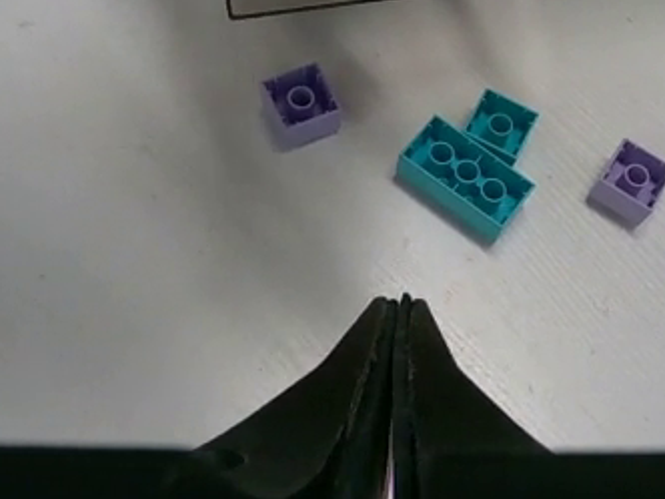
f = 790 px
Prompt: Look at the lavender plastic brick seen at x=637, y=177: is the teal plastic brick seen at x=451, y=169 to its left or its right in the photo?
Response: Left.

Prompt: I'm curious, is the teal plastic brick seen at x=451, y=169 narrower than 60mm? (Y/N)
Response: Y.

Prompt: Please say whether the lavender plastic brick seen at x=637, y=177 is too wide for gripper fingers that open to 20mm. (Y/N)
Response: Y.

